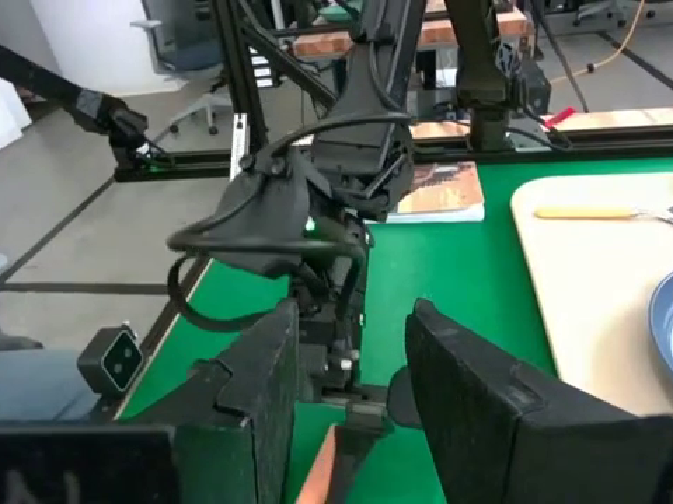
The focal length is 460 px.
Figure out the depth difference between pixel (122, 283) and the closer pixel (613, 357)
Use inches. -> 65
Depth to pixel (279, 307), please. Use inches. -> 4
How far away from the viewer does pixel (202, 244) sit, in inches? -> 9
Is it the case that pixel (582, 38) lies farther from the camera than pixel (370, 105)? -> yes
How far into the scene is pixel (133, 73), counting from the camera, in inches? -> 147
